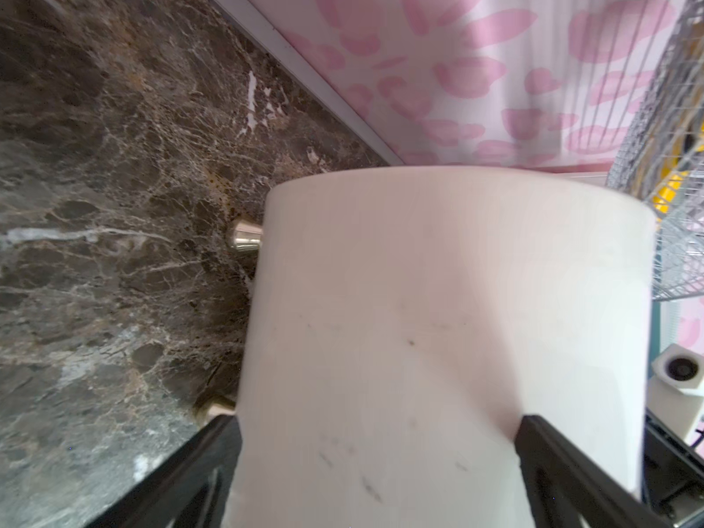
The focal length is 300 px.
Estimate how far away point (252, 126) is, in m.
0.230
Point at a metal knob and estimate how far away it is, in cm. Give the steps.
Location: (244, 232)
Opposite edges: (240, 252), (248, 219)
Apparent size = sqrt((248 - 240)**2 + (252 - 219)**2) = 34 px
Physical size ~ 2.5 cm
Distance from the camera = focal length * physical size / apparent size = 300 * 2.5 / 34 = 22.1 cm
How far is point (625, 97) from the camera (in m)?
0.275
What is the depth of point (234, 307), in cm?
23.0
